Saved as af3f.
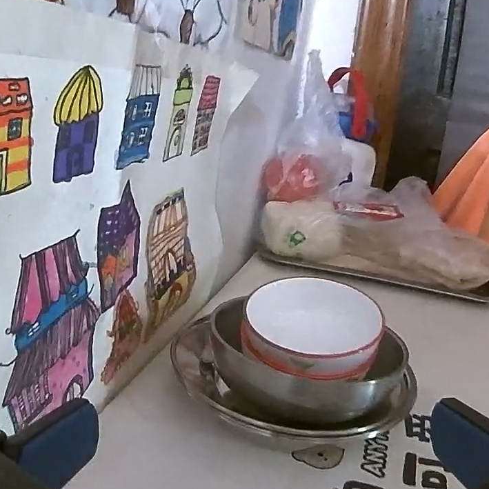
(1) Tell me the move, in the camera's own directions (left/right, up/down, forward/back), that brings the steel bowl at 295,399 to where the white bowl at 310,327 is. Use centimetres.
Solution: 1.1 cm right; 3.7 cm up; 3.2 cm forward
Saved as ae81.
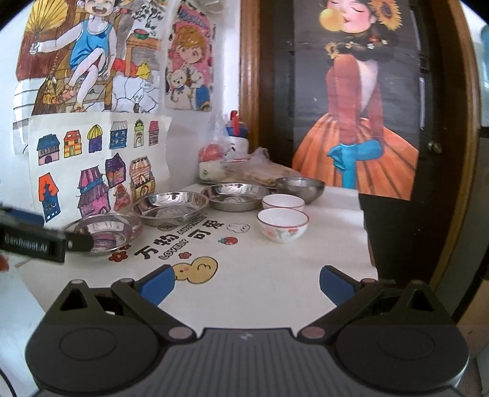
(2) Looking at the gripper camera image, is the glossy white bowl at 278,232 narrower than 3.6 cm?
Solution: Nope
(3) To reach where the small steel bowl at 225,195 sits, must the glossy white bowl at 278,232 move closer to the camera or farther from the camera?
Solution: Farther
